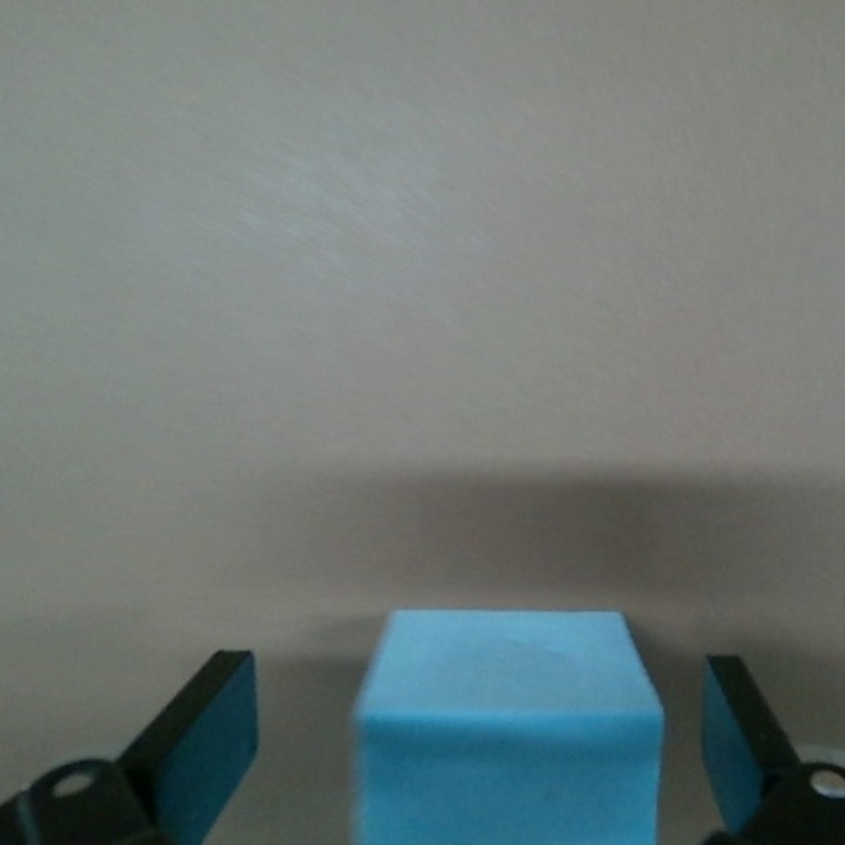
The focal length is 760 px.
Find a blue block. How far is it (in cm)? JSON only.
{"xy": [508, 728], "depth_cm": 13.4}
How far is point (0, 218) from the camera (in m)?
0.183
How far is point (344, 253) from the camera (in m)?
0.187
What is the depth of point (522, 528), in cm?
19.3
